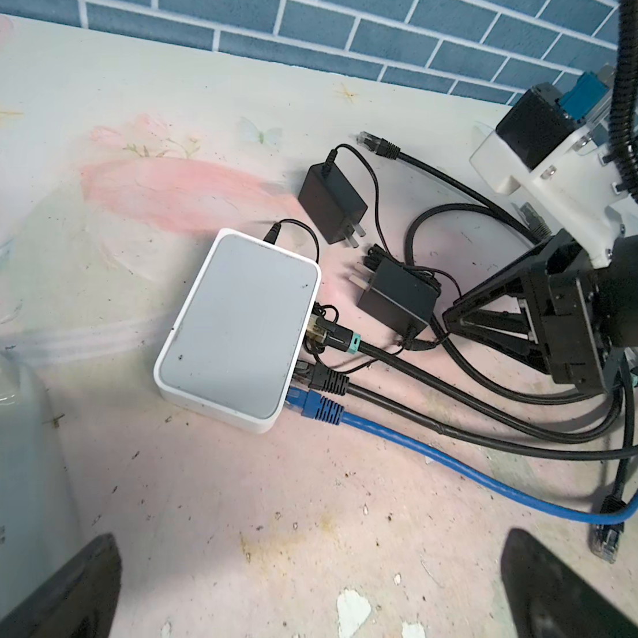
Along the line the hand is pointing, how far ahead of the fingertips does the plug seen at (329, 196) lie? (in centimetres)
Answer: 25.0
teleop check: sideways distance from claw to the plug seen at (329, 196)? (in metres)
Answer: right: 0.020
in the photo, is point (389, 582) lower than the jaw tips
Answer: yes
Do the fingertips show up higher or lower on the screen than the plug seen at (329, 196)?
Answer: lower
